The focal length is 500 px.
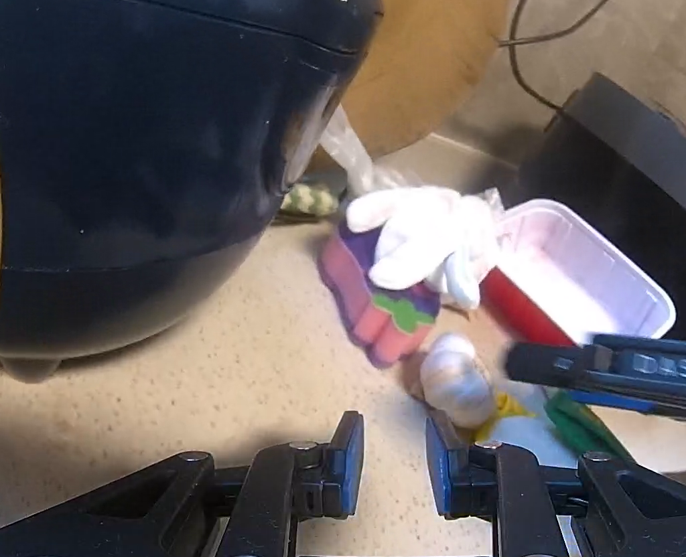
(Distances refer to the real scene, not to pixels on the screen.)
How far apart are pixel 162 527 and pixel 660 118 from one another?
1.699 ft

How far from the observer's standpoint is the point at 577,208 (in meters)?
0.48

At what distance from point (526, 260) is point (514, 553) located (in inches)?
17.06

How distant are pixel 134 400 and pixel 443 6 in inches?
13.98

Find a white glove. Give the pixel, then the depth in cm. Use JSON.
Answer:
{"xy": [424, 241], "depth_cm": 31.0}

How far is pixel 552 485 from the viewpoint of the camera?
86 mm

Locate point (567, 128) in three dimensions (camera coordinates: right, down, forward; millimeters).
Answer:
(244, -169, 498)

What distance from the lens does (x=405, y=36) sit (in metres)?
0.35

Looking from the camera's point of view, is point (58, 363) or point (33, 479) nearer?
point (33, 479)

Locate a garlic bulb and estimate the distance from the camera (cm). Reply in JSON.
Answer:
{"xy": [457, 378], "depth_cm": 26.2}

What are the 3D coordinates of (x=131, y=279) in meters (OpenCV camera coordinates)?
(-0.065, 0.000, 0.145)

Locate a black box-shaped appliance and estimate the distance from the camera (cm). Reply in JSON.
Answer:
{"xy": [645, 208], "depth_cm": 42.1}

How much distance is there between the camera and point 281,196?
0.19 metres

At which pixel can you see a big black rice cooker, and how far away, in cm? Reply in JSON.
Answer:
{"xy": [88, 114], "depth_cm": 10.3}

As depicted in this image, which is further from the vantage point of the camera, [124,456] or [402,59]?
[402,59]

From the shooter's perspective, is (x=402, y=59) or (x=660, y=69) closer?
(x=402, y=59)

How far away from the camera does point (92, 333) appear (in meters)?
0.15

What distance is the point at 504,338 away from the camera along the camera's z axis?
399mm

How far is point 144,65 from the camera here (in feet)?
0.34

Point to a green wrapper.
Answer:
[580, 429]

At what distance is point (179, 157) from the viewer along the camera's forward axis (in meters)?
0.13

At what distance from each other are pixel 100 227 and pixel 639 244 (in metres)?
0.47
